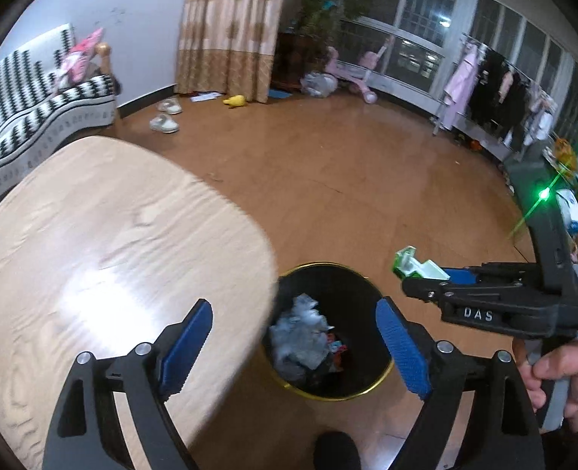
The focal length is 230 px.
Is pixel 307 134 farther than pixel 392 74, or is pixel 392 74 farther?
pixel 392 74

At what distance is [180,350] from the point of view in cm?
7.2

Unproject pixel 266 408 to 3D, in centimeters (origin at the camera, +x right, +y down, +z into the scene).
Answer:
(-5.5, 41.0, 44.1)

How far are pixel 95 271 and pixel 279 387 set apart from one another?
495mm

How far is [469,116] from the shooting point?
196.0 centimetres

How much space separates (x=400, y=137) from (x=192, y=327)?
204.1 cm

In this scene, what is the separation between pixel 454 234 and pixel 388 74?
2.555m

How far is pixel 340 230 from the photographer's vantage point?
0.847 meters

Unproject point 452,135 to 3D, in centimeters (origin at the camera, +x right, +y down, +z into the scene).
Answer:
(213.7, -131.8, 231.3)

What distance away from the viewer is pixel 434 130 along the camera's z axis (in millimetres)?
2021

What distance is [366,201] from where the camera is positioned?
3.246 feet

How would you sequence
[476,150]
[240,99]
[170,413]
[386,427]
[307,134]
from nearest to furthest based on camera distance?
[170,413] < [386,427] < [307,134] < [240,99] < [476,150]

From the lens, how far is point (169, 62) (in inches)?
55.22

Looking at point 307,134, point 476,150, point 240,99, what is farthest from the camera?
point 476,150

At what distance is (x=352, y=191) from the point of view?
1.019 m

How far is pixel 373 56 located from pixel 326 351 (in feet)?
9.073

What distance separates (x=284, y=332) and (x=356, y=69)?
272.8cm

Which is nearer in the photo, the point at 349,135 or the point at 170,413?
the point at 170,413

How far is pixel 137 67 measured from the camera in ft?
3.866

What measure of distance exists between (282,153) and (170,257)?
1065 millimetres

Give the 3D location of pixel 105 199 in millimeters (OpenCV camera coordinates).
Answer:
(-211, -42, 206)

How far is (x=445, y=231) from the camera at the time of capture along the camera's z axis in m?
0.964

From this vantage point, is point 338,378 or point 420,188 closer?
point 338,378
